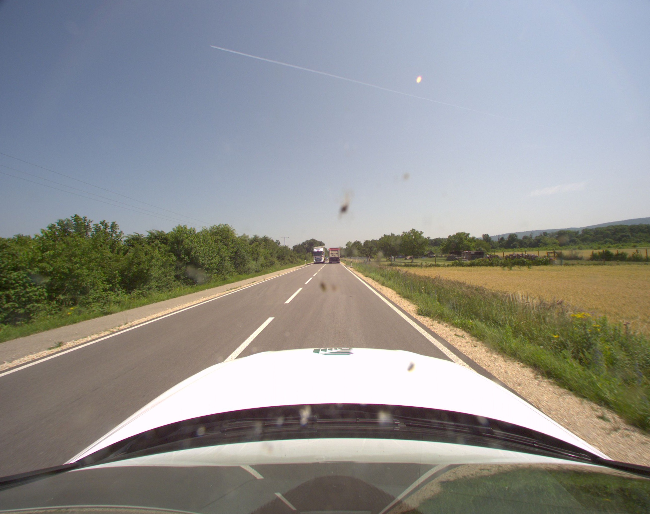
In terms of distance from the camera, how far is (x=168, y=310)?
30.2 ft

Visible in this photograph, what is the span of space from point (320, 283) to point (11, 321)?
11.2 m

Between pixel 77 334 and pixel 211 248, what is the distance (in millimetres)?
11499

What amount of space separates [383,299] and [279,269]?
1217 inches

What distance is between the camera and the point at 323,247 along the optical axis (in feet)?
210

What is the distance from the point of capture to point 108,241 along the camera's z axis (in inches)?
652

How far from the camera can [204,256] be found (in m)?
16.7

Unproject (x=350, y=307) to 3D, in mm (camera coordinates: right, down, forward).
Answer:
(634, 1543, 7318)

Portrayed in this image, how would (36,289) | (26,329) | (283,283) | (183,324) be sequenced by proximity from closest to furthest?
1. (183,324)
2. (26,329)
3. (36,289)
4. (283,283)

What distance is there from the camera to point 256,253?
100ft

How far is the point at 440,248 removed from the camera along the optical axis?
76.7 metres

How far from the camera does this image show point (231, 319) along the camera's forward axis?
6342 mm

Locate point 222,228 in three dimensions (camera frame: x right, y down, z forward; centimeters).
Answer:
(-1313, -328, 2970)

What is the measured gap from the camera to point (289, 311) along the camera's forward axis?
6830mm

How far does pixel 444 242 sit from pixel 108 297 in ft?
259

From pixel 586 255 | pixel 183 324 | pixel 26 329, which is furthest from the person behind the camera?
pixel 586 255

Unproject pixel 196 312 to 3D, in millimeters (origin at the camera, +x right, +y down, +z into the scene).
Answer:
(-4075, 1733, 7474)

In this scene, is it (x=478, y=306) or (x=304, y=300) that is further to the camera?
(x=304, y=300)

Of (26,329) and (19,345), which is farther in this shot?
(26,329)

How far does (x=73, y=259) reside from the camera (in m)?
8.79

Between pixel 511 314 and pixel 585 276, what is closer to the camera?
pixel 511 314

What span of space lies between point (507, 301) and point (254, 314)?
6.35 meters

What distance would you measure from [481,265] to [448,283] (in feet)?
99.6
